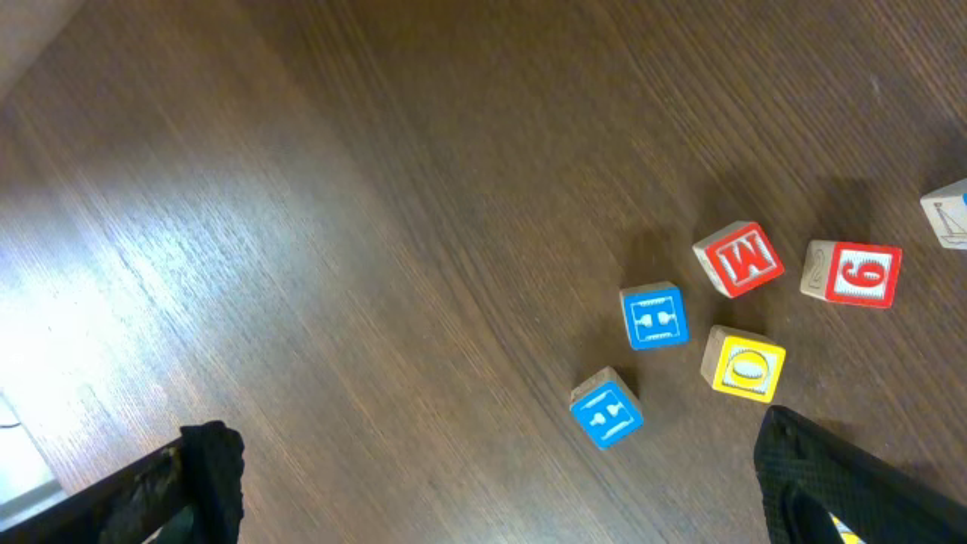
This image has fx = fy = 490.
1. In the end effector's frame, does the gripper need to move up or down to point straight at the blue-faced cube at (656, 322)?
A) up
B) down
B
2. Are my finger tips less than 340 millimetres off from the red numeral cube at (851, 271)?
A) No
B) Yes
B
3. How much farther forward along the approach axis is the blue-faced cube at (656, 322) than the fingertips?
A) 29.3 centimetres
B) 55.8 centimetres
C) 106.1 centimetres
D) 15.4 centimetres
D
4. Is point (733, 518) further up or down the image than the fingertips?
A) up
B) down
B
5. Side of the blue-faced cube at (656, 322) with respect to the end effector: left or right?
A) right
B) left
A
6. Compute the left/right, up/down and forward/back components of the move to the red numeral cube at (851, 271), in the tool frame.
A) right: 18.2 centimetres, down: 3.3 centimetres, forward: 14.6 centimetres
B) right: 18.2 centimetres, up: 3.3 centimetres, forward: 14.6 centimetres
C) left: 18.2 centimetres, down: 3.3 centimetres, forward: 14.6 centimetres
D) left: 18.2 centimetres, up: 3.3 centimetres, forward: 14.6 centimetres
A
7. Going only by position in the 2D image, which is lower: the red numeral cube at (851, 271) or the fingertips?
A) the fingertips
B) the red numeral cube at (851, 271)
A
